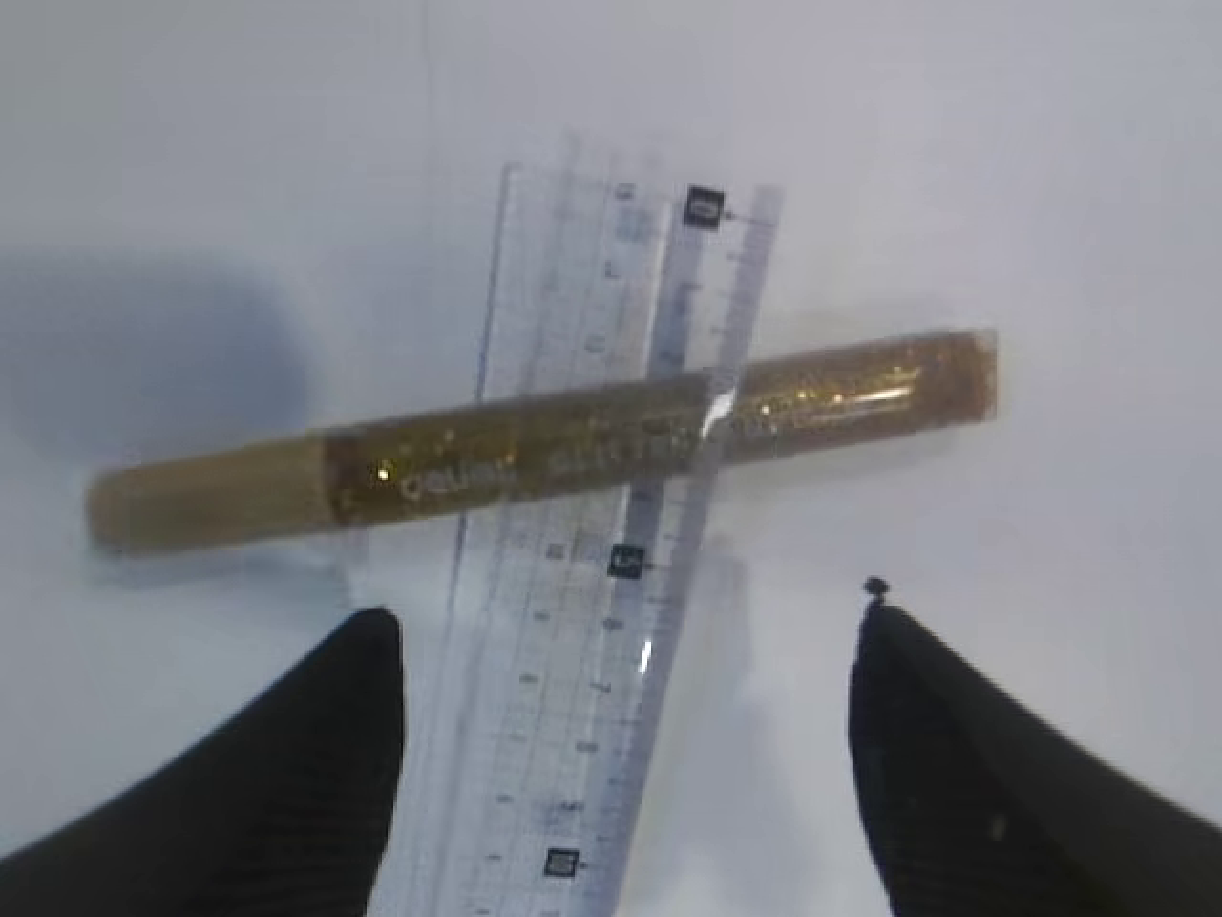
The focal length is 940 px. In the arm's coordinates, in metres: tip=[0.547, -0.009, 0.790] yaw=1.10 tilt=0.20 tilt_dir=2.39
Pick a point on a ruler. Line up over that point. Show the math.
Ruler: at (573, 725)
Going straight down, the gripper lands at: (617, 600)
Error right in the image: about -0.007 m
Error up in the image: about -0.020 m
Image right, in the arm's axes = (cos(yaw), sin(yaw)) = (cos(1.10), sin(1.10)) = (0.454, 0.891)
Image up, in the arm's axes = (-sin(yaw), cos(yaw)) = (-0.891, 0.454)
Move = error right * image right + error up * image up = -0.007 * (0.454, 0.891) + (-0.020) * (-0.891, 0.454) = (0.015, -0.015) m
Goal = tip + move = (0.547, -0.009) + (0.015, -0.015) = (0.562, -0.024) m
Length of the move = sqrt(0.015^2 + (-0.015)^2) = 0.021 m
Lined up to begin with (within 0.02 m)? 0.021 >= 0.02, so no
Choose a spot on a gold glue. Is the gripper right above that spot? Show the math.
Gold glue: at (554, 457)
Going straight down, the gripper lands at: (617, 600)
Error right in the image: about -0.010 m
Error up in the image: about 0.025 m
Image right, in the arm's axes = (cos(yaw), sin(yaw)) = (cos(1.10), sin(1.10)) = (0.454, 0.891)
Image up, in the arm's axes = (-sin(yaw), cos(yaw)) = (-0.891, 0.454)
Move = error right * image right + error up * image up = -0.010 * (0.454, 0.891) + 0.025 * (-0.891, 0.454) = (-0.027, 0.002) m
Goal = tip + move = (0.547, -0.009) + (-0.027, 0.002) = (0.520, -0.007) m
Length of the move = sqrt((-0.027)^2 + 0.002^2) = 0.027 m
Lined up (within 0.02 m)? 0.027 >= 0.02, so no
